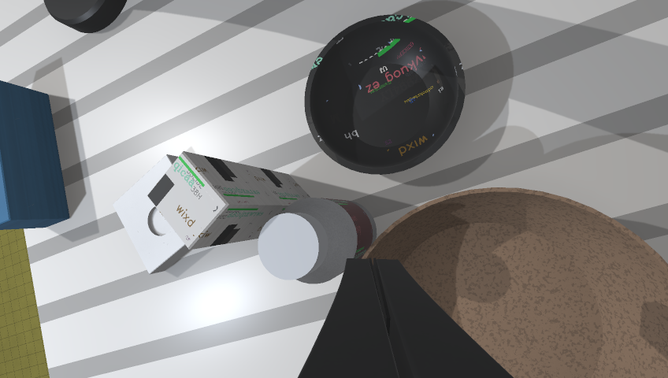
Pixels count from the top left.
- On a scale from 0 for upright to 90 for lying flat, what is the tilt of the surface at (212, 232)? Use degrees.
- 0°
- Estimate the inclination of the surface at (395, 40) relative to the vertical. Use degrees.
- 39°
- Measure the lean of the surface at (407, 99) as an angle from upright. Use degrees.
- 90°
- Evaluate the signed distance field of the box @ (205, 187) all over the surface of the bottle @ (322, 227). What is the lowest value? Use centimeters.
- 0.4 centimeters
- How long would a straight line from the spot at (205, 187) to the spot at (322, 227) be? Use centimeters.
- 5.5 centimeters
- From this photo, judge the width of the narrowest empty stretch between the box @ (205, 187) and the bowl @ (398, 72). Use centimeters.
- 3.4 centimeters
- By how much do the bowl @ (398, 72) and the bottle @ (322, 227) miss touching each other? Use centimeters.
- 2.0 centimeters
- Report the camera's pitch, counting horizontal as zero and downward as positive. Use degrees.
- 73°
